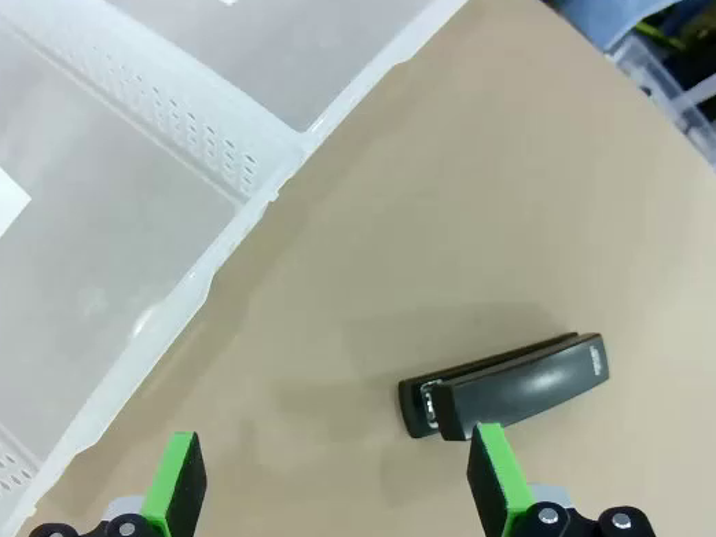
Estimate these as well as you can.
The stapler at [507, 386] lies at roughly 23 centimetres from the camera.
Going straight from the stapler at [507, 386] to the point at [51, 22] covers 32 centimetres.
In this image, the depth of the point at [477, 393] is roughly 22 centimetres.
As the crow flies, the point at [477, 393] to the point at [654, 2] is 45 centimetres.
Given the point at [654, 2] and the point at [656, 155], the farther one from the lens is the point at [654, 2].
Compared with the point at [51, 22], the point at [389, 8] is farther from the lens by 9 centimetres.
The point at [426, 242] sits 28 centimetres from the camera.
